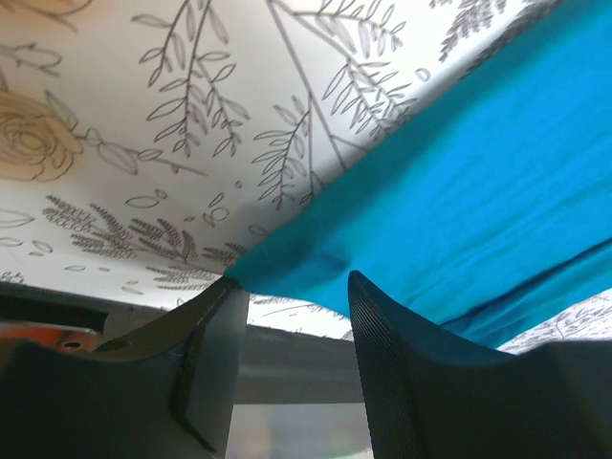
camera range gap the surface at <348, 339> over the surface at <252, 109> (mm) = 147
closer: the surface at <263, 302> or the surface at <185, 150> = surface at <185, 150>
the surface at <561, 125> depth (from camera) (mm) = 124
Euclidean the surface at <561, 125>–the surface at <70, 179> (mm) = 152
